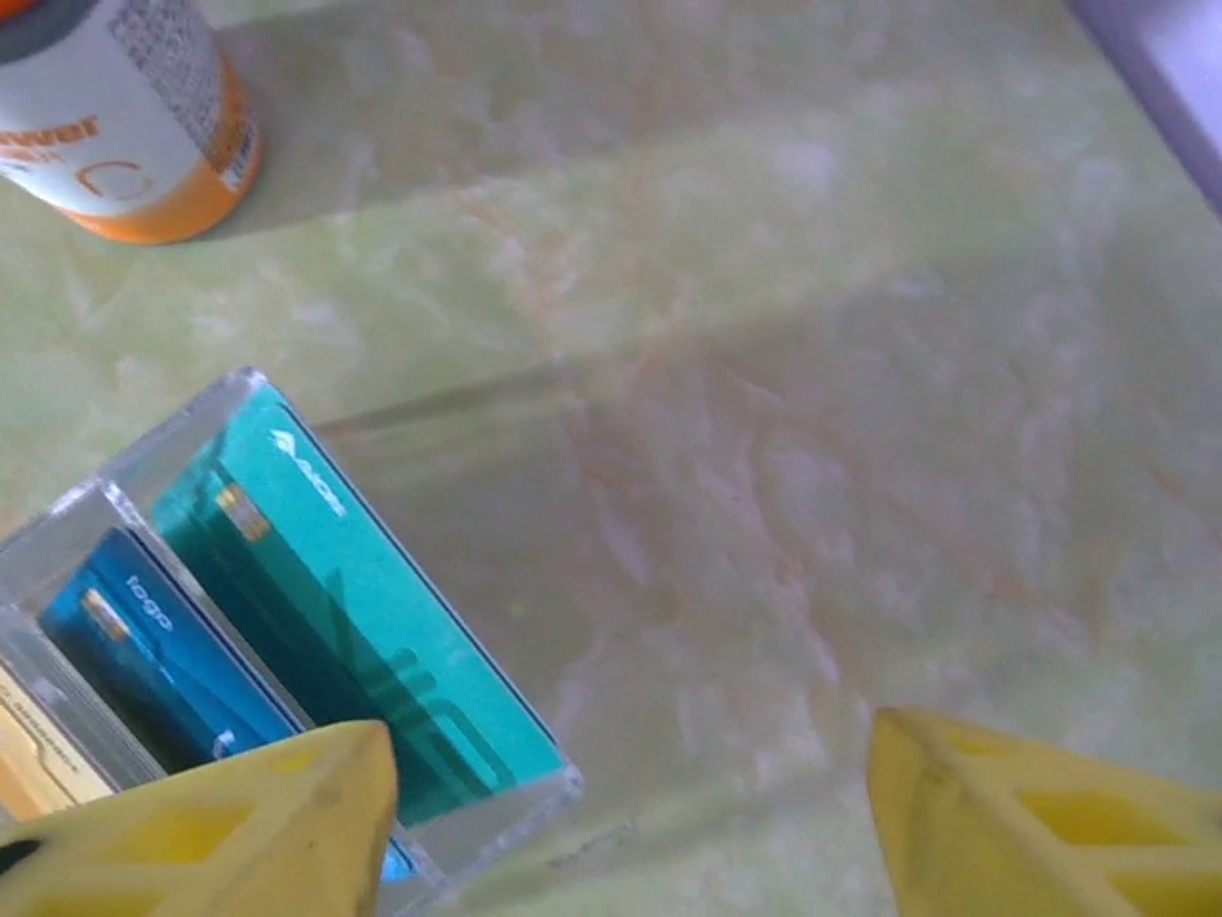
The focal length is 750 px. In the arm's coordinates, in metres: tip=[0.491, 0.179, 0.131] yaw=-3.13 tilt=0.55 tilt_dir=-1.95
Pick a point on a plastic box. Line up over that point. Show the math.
Plastic box: at (184, 436)
Spot straight below the gripper: (533, 622)
Error right in the picture ≈ -0.070 m
Error up in the picture ≈ 0.046 m
Picture right, in the arm's axes = (cos(yaw), sin(yaw)) = (cos(-3.13), sin(-3.13)) = (-1.000, -0.012)
Picture up, in the arm's axes = (-sin(yaw), cos(yaw)) = (0.012, -1.000)
Move = error right × picture right + error up × picture up = -0.070 × (-1.000, -0.012) + 0.046 × (0.012, -1.000) = (0.071, -0.045) m
Goal = tip + move = (0.491, 0.179) + (0.071, -0.045) = (0.562, 0.134) m
Length of the move = √(0.071² + (-0.045)²) = 0.084 m
Already lined up (within 0.02 m)? 0.084 ≥ 0.02, so no
